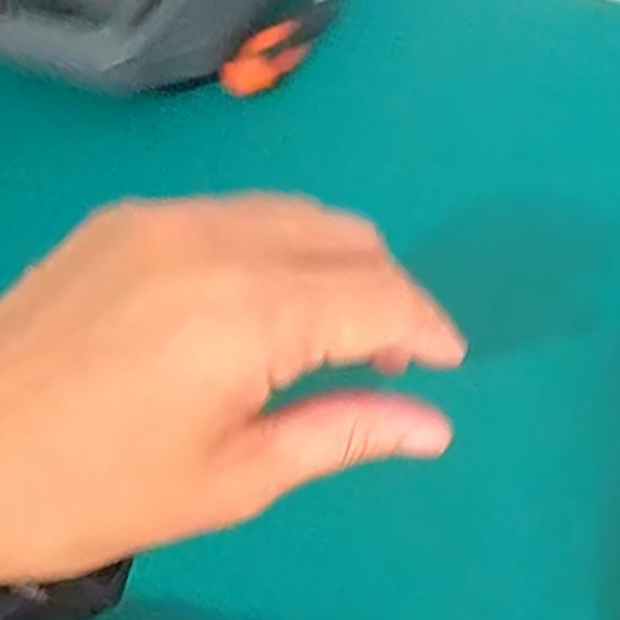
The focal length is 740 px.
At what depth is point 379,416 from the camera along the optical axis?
0.605ft

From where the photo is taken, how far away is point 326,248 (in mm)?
169

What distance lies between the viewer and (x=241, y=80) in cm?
46.2

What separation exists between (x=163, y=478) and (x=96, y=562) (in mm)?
25

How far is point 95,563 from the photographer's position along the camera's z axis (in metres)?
0.163

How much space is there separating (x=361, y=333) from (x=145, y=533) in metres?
0.063

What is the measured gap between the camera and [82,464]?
149 millimetres

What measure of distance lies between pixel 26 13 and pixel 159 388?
15.63 inches

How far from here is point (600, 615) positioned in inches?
25.66

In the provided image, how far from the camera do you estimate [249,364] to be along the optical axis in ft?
0.481

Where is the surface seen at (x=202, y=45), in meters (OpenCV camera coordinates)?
(-0.059, -0.149, 0.437)

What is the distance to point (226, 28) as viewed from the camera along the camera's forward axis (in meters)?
0.440

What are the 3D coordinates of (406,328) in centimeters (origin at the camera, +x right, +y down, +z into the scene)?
(2.3, 0.4, 17.0)

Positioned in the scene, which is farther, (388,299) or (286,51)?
(286,51)

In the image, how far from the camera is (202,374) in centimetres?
14.5

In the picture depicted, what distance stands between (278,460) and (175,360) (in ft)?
0.147

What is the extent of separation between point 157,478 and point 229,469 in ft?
0.061

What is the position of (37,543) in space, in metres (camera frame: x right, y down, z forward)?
(-0.053, 0.046, 0.153)
